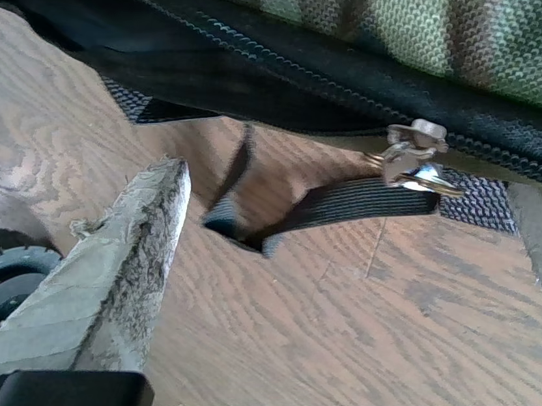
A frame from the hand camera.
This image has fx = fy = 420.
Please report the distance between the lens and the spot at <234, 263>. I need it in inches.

13.8 in.

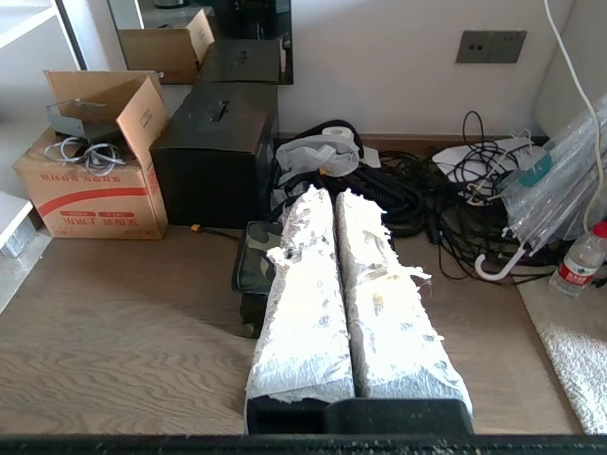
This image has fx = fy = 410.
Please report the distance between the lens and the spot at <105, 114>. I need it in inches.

42.6 in.

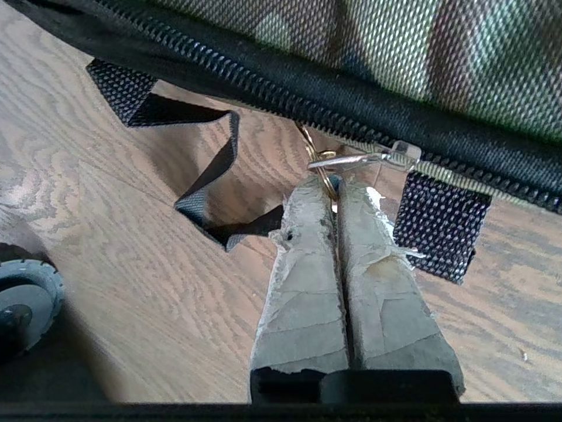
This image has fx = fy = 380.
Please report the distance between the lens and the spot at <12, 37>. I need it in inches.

15.0 in.

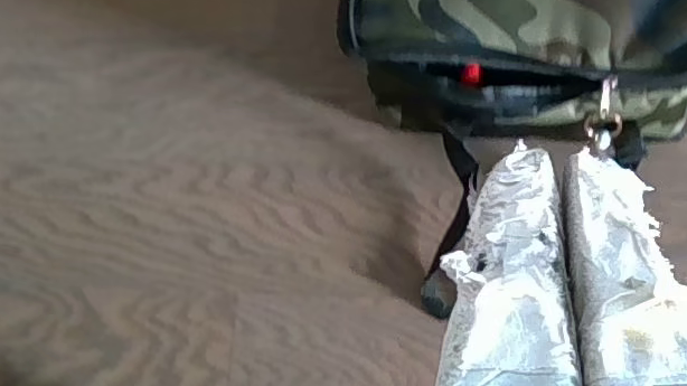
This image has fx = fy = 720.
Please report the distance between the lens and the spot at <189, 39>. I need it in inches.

31.8 in.

